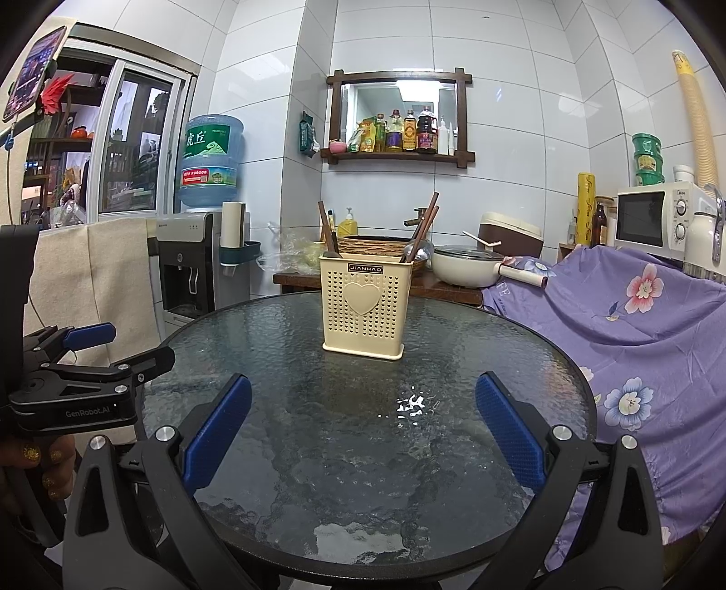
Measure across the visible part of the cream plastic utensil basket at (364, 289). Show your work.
Physical size ≈ 13.3 cm
Opposite edges: (322, 300), (406, 309)
Size in pixels = sqrt((406 - 322)^2 + (309 - 300)^2) = 84 px
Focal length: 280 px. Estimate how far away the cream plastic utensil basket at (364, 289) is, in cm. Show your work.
Depth = focal length * physical size / size in pixels = 280 * 13.3 / 84 = 44.3 cm
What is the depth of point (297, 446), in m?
0.246
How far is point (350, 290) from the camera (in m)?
0.427
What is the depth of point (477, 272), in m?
0.901
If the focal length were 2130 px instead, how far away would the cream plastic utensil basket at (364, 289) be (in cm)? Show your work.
Depth = focal length * physical size / size in pixels = 2130 * 13.3 / 84 = 337.2 cm
